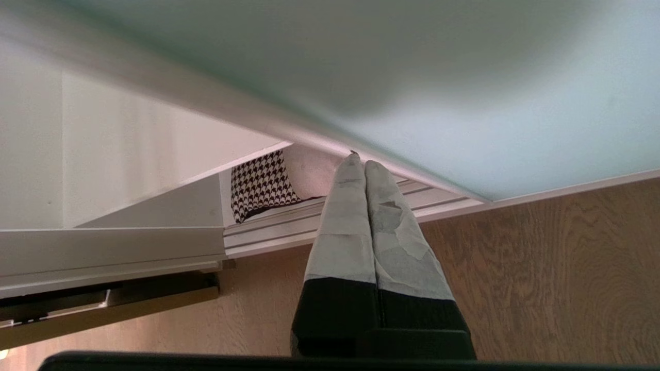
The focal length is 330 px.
What depth would a depth sensor at the camera report for the point at (214, 216)? (in cm) Roughly is fine.
Answer: About 107cm.
What depth would a depth sensor at the camera report for the point at (156, 338)? (in cm) Roughly is fine.
Answer: About 132cm.
What depth would a depth sensor at the camera report for the point at (13, 264)? (in cm) Roughly is fine.
Answer: About 65cm.
What depth would a depth sensor at the camera report for the point at (525, 309)? (in cm) Roughly is fine.
Answer: About 73cm.
What depth would a depth sensor at the camera report for the point at (535, 287)? (in cm) Roughly is fine.
Answer: About 72cm.
What depth would a depth sensor at the camera report for the point at (256, 288)? (in cm) Roughly is fine.
Answer: About 110cm.
